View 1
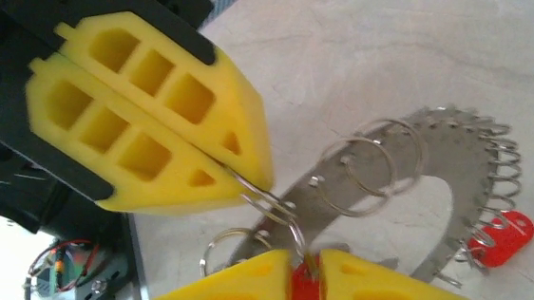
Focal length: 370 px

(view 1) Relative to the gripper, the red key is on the right.
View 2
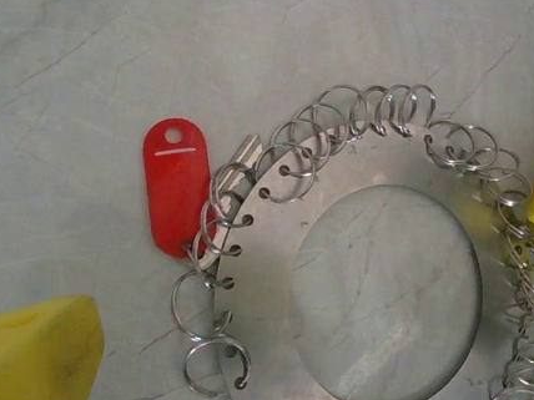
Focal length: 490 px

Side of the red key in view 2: left.
